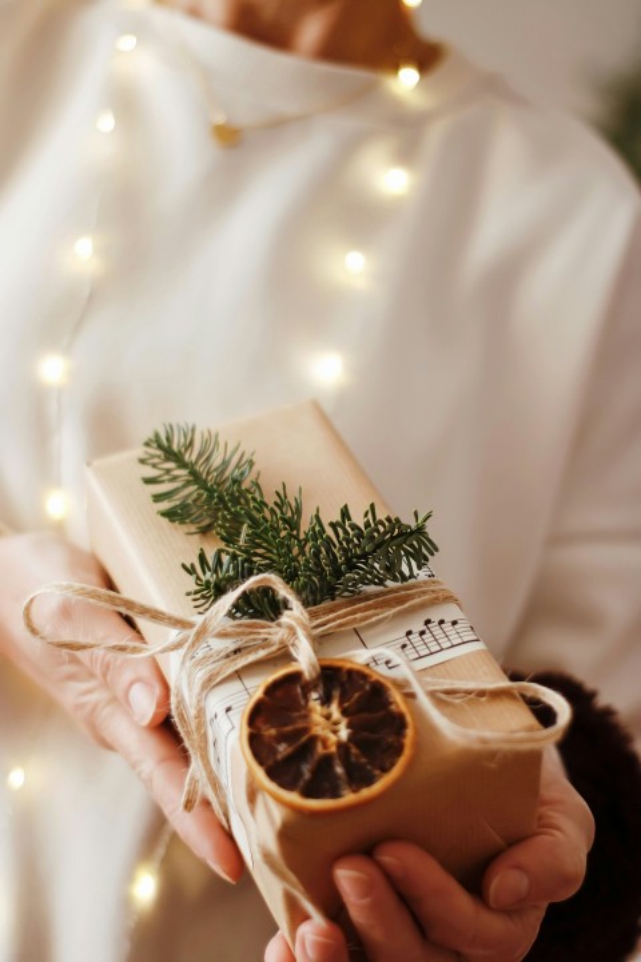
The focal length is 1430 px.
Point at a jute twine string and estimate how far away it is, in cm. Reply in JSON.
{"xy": [275, 639], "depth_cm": 45.4}
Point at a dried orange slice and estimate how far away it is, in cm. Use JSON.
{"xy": [327, 736], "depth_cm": 42.5}
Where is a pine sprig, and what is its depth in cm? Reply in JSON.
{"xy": [271, 529], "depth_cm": 47.6}
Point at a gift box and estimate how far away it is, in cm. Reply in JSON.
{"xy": [429, 639], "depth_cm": 47.1}
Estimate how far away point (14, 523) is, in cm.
69.7
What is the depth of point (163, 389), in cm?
70.3
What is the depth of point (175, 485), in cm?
52.8
